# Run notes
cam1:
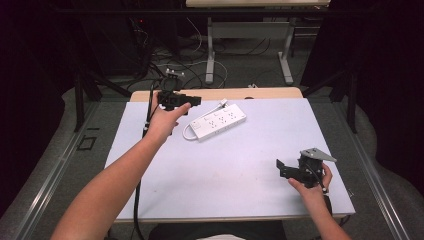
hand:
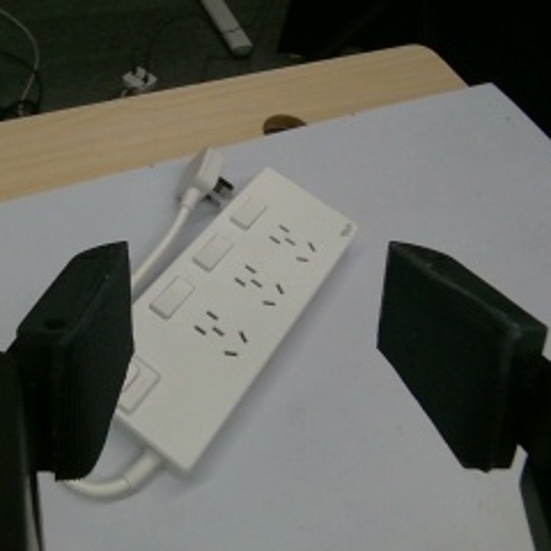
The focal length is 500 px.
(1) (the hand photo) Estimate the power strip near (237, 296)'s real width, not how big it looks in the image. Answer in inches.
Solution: 3.3 inches
